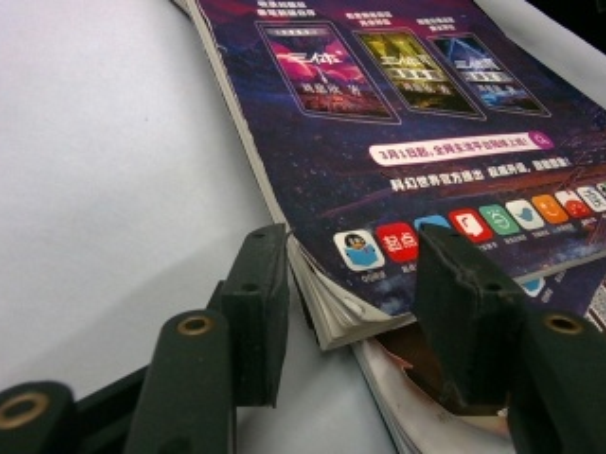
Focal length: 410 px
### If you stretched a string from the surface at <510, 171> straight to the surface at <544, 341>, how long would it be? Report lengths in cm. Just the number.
11.5

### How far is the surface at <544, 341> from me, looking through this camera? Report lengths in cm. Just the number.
6.1

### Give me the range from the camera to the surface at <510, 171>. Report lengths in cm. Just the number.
15.9

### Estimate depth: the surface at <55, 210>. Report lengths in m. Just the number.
0.124

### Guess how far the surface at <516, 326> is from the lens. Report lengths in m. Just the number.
0.067

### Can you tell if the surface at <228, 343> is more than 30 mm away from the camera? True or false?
True

